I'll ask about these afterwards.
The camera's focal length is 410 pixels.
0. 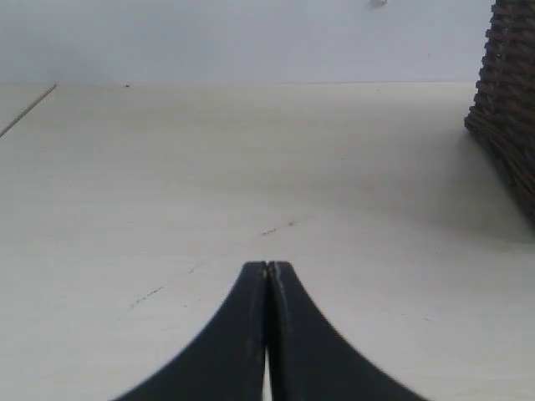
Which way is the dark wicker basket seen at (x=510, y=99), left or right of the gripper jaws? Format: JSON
{"result": "right"}
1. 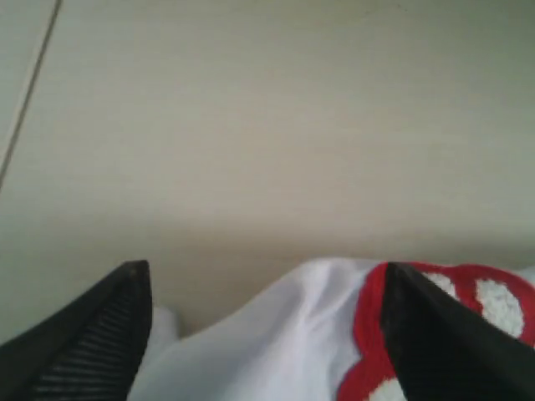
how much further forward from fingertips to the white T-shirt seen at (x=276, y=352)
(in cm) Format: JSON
{"result_cm": 5.0}
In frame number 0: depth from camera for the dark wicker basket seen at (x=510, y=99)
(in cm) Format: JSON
{"result_cm": 44.5}
